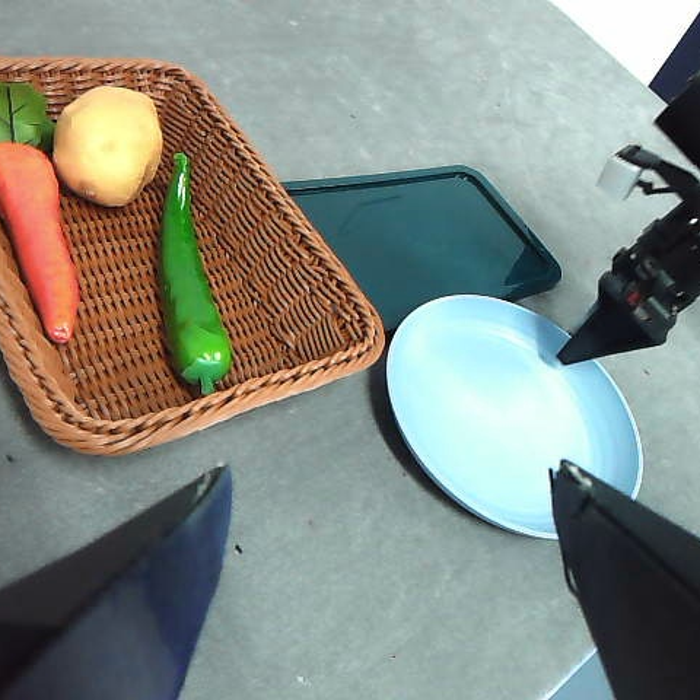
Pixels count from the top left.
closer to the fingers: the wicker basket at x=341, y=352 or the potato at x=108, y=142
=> the wicker basket
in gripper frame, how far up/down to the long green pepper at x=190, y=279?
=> down by 2.7 cm
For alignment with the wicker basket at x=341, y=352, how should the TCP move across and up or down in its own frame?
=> left by 3.0 cm; down by 6.1 cm
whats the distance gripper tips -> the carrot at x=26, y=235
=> 32.9 cm
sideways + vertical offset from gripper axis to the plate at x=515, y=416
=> right by 8.9 cm; down by 14.4 cm
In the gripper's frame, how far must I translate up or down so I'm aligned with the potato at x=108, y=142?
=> up by 4.9 cm
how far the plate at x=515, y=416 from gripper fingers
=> 36.6 cm
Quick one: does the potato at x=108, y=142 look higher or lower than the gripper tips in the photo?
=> higher
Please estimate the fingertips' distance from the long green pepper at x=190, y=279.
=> 30.0 cm
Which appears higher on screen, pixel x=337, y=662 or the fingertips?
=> the fingertips
